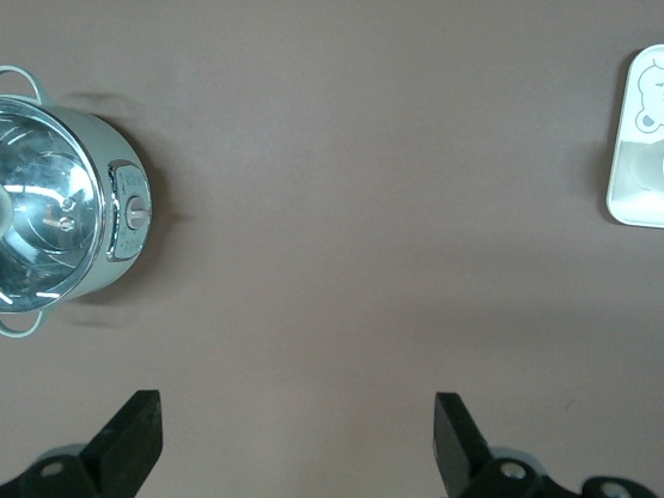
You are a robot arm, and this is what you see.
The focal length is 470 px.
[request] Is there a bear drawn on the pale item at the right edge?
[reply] Yes, a simple outline of a bear is drawn on it.
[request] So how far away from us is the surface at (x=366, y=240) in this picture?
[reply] About 62.4 centimeters.
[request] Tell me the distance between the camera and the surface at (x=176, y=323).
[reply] About 65.6 centimeters.
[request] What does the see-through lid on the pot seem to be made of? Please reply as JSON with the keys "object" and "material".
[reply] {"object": "pot lid", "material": "glass"}
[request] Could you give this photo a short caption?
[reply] Robot gripper above a nearly bare table
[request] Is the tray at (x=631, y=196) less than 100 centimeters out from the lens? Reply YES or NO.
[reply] YES.
